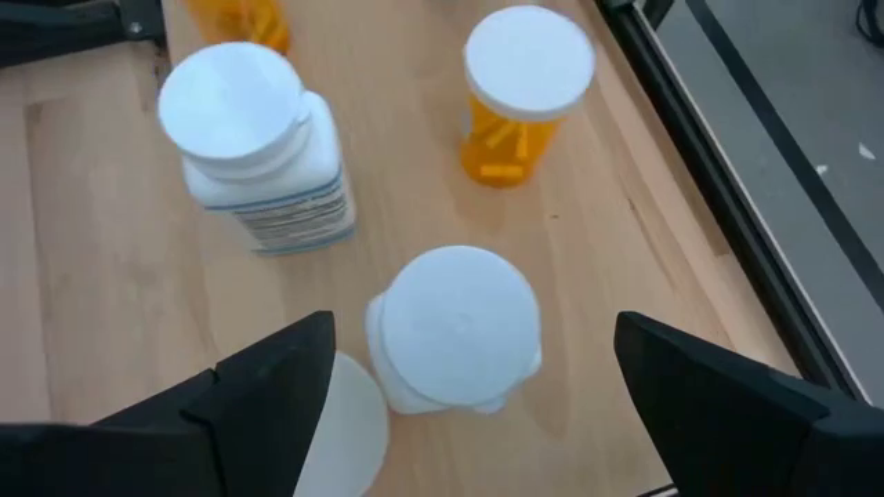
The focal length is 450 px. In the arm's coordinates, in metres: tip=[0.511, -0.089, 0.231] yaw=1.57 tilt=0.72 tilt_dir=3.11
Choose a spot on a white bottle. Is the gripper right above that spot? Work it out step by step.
White bottle: at (456, 332)
Spot straight below the gripper: (482, 328)
Offset right in the image ~ -0.007 m
Offset up in the image ~ -0.001 m
Image right, in the arm's axes = (cos(yaw), sin(yaw)) = (cos(1.57), sin(1.57)) = (0.001, 1.000)
Image up, in the arm's axes = (-sin(yaw), cos(yaw)) = (-1.000, 0.001)
Move = offset right * image right + offset up * image up = -0.007 * (0.001, 1.000) + (-0.001) * (-1.000, 0.001) = (0.001, -0.007) m
Goal = tip + move = (0.511, -0.089) + (0.001, -0.007) = (0.512, -0.096) m
Distance to move = sqrt(0.001**2 + (-0.007)**2) = 0.007 m
Lined up (within 0.02 m)? 0.007 < 0.02, so yes
